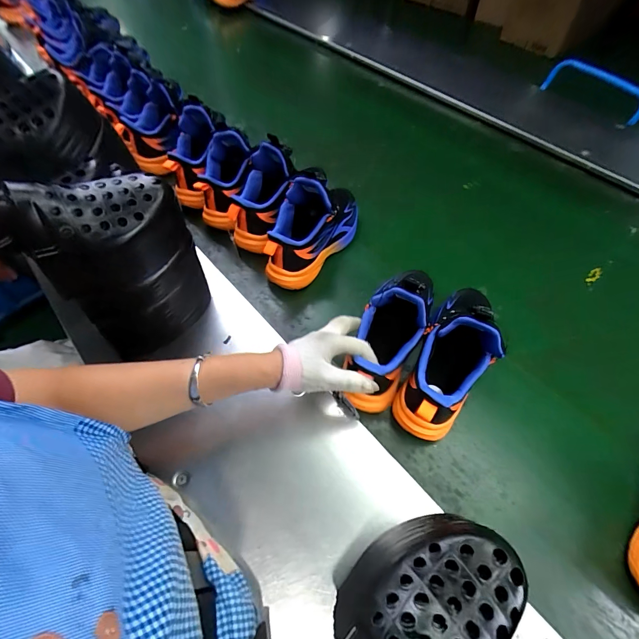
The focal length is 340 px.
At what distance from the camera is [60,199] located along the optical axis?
1.131ft

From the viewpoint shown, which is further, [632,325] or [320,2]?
[320,2]

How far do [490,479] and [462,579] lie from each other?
20.1 centimetres

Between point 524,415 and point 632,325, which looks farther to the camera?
point 632,325

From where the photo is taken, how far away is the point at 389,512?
0.387m

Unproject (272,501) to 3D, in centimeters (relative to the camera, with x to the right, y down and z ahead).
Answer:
(-5.5, 21.3, 40.2)

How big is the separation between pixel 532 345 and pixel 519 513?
0.249 m

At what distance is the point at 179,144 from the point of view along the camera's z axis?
2.285 feet

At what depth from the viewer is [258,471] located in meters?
0.418

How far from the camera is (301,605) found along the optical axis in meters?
0.343

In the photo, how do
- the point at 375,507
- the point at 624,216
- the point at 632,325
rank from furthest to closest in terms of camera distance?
the point at 624,216
the point at 632,325
the point at 375,507

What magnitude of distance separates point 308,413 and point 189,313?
0.759ft

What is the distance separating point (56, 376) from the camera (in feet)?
1.050

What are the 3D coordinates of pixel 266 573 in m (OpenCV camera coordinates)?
(-0.056, 0.264, 0.357)

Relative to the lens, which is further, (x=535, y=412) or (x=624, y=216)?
(x=624, y=216)

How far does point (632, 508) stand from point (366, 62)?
1240 millimetres

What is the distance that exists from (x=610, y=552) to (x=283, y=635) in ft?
1.203

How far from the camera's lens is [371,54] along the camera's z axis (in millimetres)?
1022

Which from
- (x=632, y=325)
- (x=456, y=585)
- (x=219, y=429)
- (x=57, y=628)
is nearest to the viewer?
(x=57, y=628)

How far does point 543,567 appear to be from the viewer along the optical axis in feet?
1.221

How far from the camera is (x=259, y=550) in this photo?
37.0cm

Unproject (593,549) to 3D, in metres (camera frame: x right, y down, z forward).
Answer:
(0.309, 0.259, 0.386)

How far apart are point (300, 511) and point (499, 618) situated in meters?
0.215
